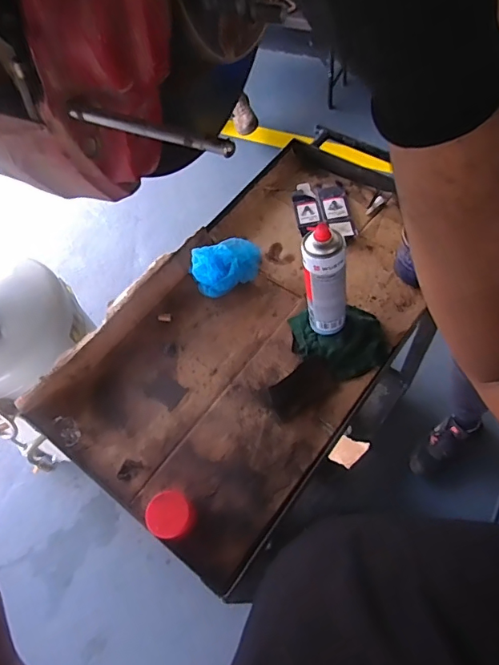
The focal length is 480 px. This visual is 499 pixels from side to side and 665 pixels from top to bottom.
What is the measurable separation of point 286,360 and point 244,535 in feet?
0.982

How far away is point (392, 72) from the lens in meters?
0.172

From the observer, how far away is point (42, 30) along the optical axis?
0.626 ft

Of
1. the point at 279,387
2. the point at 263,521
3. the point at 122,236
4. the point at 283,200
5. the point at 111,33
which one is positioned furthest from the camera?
the point at 122,236

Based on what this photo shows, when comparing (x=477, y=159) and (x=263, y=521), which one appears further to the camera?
(x=263, y=521)

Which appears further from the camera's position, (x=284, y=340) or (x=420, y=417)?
(x=420, y=417)

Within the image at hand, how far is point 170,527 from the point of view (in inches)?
26.85

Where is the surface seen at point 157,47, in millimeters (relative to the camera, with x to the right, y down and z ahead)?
(-39, -121, 207)

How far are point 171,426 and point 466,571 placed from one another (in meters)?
0.585

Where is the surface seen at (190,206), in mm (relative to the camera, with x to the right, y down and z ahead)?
(-270, -576, 2209)

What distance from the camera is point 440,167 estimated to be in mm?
210

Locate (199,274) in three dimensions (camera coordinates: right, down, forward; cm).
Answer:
(-9.3, -10.8, 89.9)

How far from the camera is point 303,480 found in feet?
2.420

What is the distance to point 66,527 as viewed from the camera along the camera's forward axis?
4.999 feet

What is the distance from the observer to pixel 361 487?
4.662 ft

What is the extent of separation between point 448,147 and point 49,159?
0.188 metres

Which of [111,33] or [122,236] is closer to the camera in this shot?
[111,33]

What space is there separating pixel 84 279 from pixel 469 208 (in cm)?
201.0

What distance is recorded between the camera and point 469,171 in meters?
0.206

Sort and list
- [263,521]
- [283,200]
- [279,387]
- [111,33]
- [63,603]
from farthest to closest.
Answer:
1. [63,603]
2. [283,200]
3. [279,387]
4. [263,521]
5. [111,33]

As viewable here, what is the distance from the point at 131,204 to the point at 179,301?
150.5 centimetres

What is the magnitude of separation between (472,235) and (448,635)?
0.204 meters

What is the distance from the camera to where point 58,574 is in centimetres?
147.4
